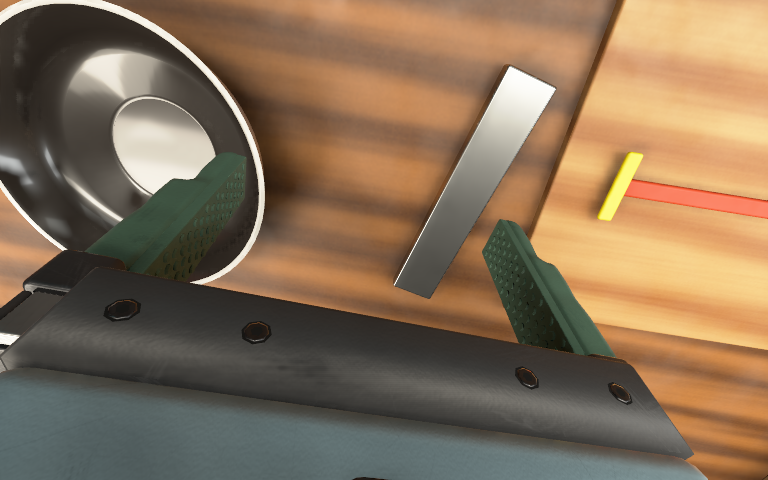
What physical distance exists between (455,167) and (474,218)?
4.2 cm

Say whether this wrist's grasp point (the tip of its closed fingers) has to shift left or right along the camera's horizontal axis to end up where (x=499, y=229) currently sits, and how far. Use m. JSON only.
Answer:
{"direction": "right", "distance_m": 0.056}

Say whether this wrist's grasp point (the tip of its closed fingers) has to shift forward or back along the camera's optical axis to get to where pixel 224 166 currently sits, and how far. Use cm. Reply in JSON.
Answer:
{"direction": "back", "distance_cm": 2.7}

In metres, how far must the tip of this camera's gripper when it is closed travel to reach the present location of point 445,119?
0.12

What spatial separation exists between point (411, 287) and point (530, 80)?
0.17 m

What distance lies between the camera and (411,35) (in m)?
0.21

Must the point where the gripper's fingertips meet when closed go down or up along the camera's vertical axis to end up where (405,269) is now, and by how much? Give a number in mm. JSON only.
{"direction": "down", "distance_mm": 38}

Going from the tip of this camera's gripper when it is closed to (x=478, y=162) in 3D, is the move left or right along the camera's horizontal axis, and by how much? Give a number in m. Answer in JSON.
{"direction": "right", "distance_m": 0.069}

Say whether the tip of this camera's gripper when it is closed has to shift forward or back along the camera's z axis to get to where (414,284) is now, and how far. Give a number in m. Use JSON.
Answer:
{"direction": "forward", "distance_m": 0.133}

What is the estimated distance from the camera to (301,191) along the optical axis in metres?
0.27

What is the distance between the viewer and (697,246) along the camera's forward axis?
0.26 metres

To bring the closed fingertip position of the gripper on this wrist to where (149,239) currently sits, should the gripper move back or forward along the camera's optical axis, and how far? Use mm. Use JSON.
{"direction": "back", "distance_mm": 67}

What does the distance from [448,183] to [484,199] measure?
29 mm

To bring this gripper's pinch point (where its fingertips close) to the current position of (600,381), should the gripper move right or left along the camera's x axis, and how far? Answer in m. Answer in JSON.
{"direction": "right", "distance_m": 0.048}

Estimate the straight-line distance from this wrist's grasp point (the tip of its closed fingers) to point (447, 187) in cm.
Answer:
10.7

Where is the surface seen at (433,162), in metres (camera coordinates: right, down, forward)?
(0.036, -0.056, 0.249)

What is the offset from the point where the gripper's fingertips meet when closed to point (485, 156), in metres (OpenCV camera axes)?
(0.073, -0.043, 0.081)

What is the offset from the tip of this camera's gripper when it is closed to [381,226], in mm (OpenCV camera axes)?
(2, 3, 123)

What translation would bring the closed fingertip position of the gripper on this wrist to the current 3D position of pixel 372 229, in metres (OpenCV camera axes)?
(-0.005, 0.006, 0.125)

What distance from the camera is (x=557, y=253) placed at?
0.870 ft
